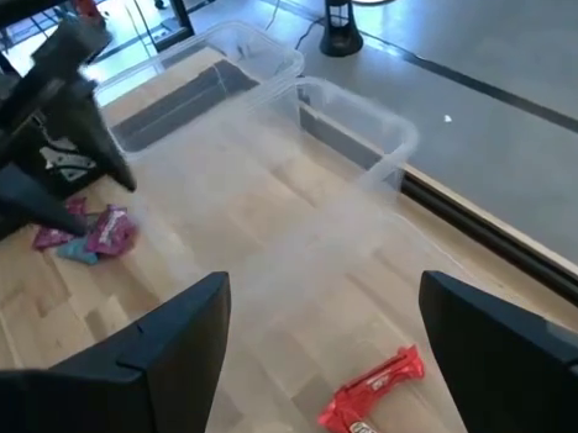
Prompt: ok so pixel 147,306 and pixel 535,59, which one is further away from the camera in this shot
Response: Pixel 535,59 lies farther out.

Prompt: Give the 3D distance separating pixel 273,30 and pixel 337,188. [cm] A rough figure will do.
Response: Just about 233 centimeters.

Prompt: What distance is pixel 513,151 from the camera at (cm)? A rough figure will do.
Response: Depth: 171 centimeters.

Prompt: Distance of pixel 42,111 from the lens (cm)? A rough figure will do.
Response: Around 25 centimeters.

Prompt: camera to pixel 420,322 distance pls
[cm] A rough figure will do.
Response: Looks like 42 centimeters.

